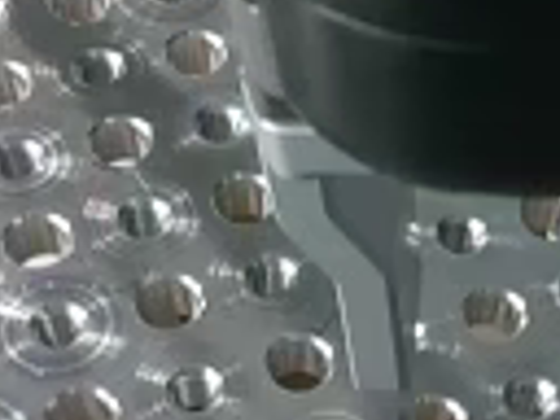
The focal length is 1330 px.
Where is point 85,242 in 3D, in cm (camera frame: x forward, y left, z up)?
(19.4, 2.6, -0.5)

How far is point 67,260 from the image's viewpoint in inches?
7.58

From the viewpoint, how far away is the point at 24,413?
0.179 m

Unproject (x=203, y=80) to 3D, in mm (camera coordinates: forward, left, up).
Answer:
(211, 11, 20)

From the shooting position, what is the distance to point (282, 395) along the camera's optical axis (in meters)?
0.180

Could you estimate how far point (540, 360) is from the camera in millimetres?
182

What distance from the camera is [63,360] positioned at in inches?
7.22

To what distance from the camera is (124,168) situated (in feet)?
0.661

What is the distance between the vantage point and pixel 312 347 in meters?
0.185

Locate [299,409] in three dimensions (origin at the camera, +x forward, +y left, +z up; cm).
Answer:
(17.8, -0.2, -2.6)

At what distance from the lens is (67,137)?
204mm

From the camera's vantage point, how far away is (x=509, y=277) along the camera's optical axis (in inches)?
7.49
